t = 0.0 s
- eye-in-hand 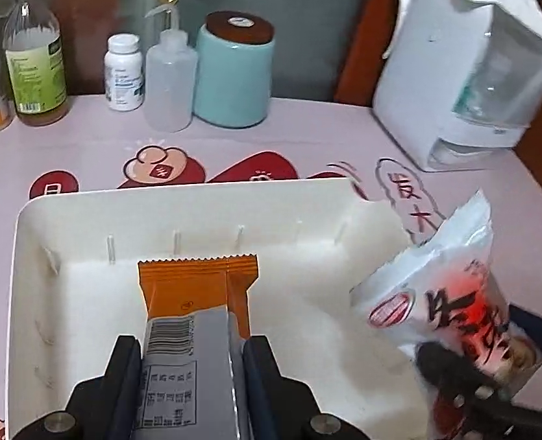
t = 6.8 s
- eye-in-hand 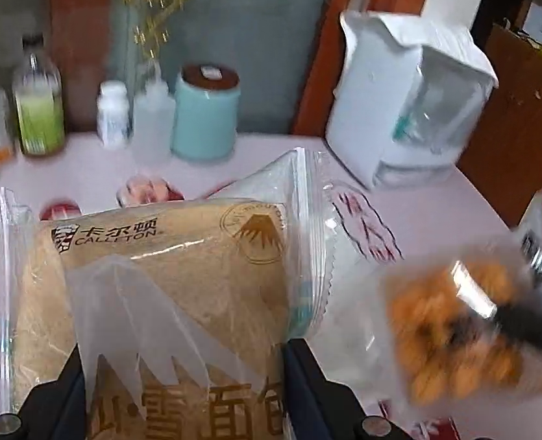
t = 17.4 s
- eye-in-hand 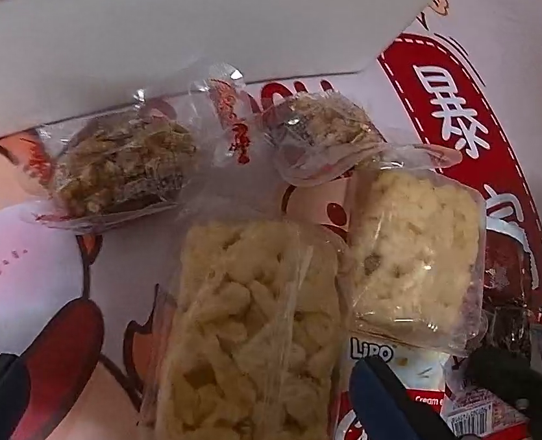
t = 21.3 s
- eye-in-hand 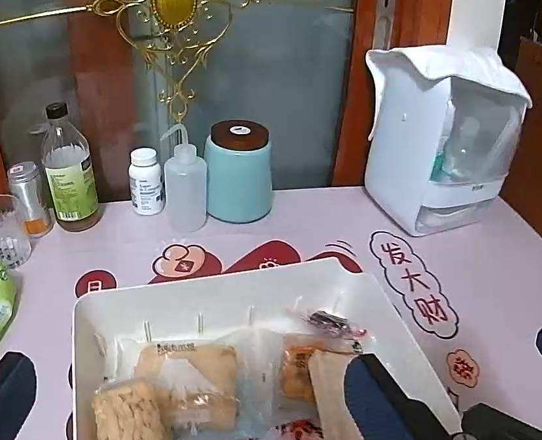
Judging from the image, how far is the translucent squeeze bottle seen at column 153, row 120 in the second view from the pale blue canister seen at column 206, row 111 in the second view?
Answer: 7.8 cm
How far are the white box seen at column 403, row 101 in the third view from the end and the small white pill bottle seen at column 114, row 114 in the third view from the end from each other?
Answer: 42.7 cm
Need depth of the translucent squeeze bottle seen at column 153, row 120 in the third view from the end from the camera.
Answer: 53.6 cm
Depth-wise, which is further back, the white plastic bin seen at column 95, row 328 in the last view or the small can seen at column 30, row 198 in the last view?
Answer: The small can
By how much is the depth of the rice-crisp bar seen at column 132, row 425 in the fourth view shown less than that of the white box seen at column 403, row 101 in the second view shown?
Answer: 27.6 cm
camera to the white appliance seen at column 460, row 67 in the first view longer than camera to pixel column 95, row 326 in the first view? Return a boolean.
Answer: True
